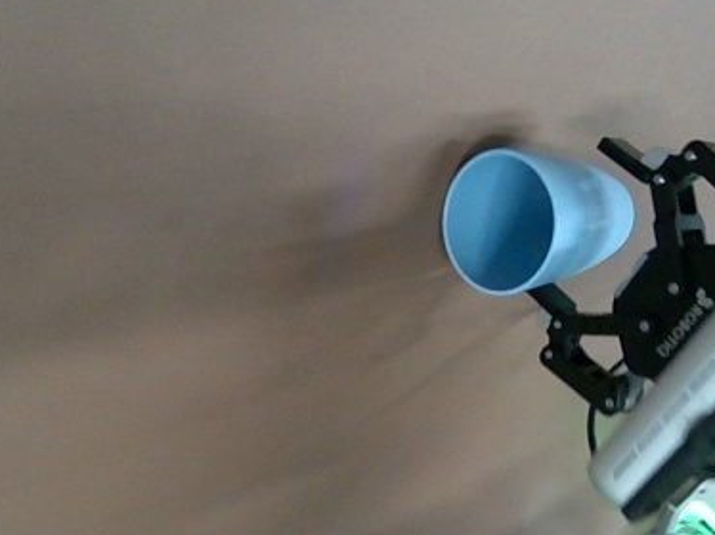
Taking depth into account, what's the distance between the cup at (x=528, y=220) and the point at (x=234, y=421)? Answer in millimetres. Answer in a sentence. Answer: The point at (x=234, y=421) lies at a distance from the cup at (x=528, y=220) of about 214 mm.
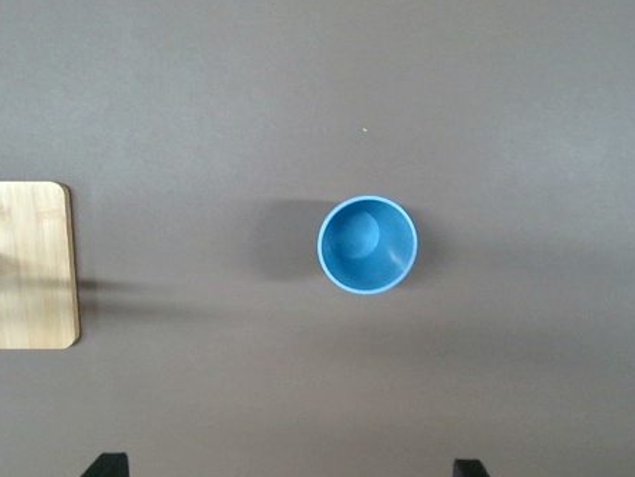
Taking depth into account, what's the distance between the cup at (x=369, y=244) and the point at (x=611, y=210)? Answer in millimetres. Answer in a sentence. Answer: The point at (x=611, y=210) lies at a distance from the cup at (x=369, y=244) of about 249 mm.
